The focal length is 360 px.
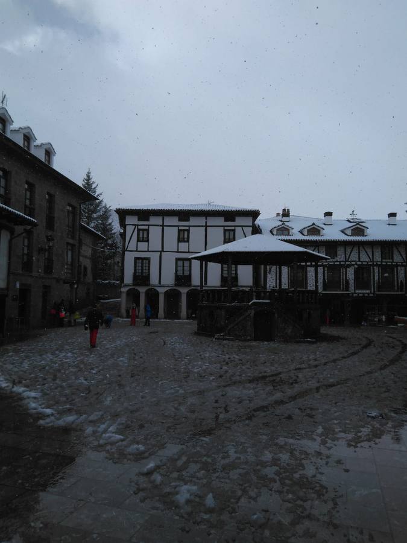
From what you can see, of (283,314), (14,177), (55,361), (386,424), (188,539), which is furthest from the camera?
(14,177)

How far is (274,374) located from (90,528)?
640 centimetres

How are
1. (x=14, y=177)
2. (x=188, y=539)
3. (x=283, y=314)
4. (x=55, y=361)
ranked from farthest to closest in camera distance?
1. (x=14, y=177)
2. (x=283, y=314)
3. (x=55, y=361)
4. (x=188, y=539)

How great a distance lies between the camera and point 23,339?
15.3m

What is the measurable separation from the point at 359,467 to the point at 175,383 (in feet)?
14.3

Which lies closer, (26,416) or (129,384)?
(26,416)

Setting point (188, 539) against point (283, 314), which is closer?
point (188, 539)

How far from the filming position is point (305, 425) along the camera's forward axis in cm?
519

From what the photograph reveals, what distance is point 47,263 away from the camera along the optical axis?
23.0 metres

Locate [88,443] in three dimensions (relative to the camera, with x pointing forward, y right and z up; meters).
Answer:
(4.42, -1.40, -2.10)

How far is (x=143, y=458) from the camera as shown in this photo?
13.2 feet

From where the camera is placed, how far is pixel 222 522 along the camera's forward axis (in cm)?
291

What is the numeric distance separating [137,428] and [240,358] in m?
6.39

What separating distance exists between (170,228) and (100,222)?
23332mm

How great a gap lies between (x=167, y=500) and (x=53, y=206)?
77.1ft

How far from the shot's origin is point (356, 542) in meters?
2.67

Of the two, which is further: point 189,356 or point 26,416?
point 189,356

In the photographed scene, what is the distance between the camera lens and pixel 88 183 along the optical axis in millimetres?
54719

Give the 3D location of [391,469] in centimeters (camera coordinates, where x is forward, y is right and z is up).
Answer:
(385, 200, -211)

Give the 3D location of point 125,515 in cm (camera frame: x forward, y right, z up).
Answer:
(296, -64, -200)

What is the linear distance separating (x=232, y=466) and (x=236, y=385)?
3625 mm

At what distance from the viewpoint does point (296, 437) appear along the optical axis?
471cm

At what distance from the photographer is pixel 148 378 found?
803 cm
